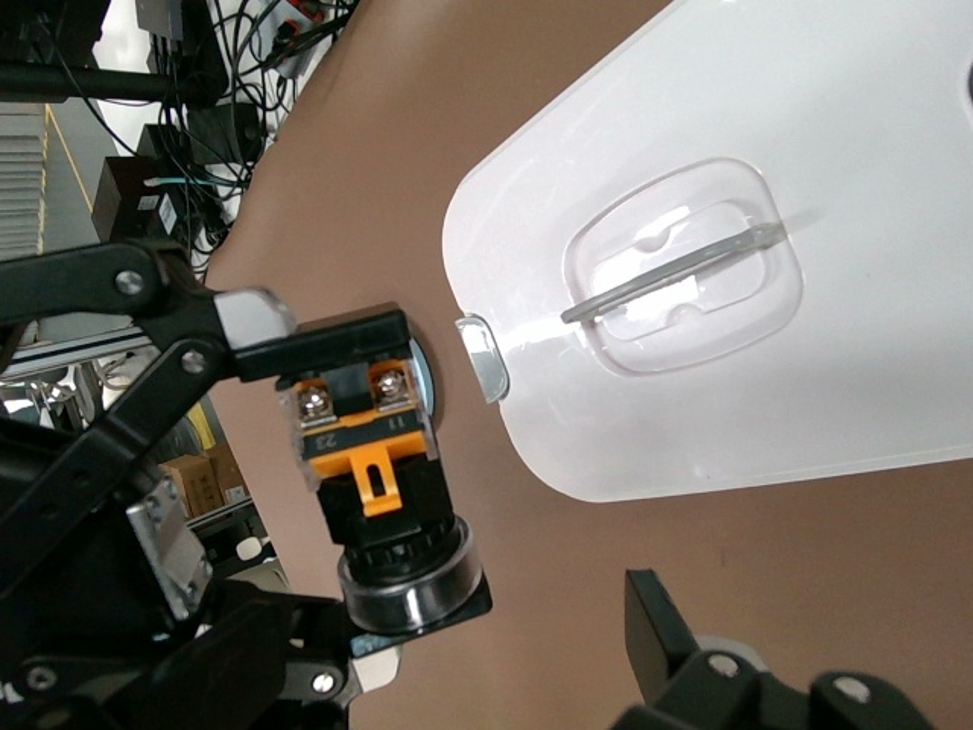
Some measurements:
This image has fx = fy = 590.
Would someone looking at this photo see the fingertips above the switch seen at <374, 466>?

No.

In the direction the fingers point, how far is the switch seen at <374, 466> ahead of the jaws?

~2.4cm.

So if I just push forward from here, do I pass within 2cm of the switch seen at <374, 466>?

No.

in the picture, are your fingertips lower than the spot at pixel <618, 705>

No.

